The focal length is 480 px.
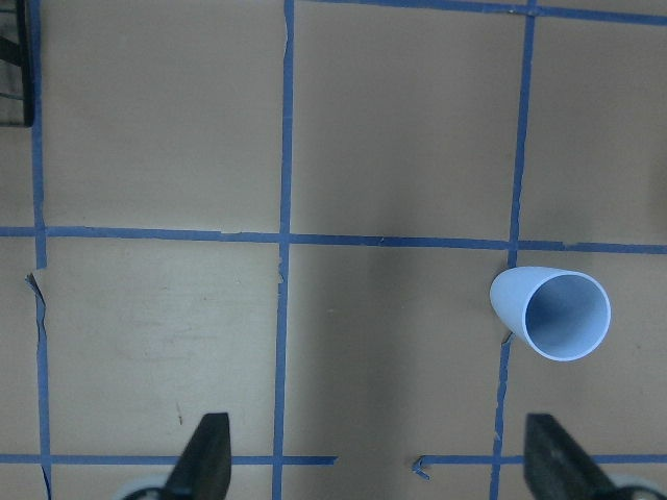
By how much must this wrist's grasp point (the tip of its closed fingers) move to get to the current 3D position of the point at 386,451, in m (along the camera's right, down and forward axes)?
(0.041, 0.159, 0.362)

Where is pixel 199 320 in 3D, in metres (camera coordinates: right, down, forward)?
(-0.140, 0.070, 0.494)

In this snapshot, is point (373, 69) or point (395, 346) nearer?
point (373, 69)

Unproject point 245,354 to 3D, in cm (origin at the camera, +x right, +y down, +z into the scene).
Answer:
(-9.4, 10.7, 50.1)

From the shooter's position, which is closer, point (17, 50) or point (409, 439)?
point (17, 50)

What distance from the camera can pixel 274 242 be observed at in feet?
1.609

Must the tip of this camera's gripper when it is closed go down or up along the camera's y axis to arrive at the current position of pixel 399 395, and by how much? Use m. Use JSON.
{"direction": "down", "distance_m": 0.096}

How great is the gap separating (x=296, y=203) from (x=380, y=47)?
0.175m

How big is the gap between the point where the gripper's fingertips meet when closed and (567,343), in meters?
0.344

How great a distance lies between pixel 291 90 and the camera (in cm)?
47.6

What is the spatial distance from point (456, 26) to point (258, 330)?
365 millimetres

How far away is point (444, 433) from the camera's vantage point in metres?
0.525

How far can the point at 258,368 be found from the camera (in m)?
0.503

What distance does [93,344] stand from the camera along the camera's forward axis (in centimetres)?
48.9

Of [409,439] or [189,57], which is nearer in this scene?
[189,57]

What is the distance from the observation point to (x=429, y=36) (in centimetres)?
47.9

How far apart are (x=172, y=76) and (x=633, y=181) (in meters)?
0.483

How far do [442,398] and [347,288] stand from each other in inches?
6.27

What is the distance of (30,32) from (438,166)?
0.412 m

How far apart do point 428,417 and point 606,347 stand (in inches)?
8.22

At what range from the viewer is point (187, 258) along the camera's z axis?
1.596ft

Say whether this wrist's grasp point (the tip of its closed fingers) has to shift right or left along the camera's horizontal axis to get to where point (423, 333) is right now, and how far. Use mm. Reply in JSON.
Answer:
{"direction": "right", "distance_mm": 80}

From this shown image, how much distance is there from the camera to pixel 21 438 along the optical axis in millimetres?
494

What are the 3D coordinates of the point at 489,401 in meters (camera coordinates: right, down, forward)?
(0.166, 0.163, 0.525)

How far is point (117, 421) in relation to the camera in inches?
19.66
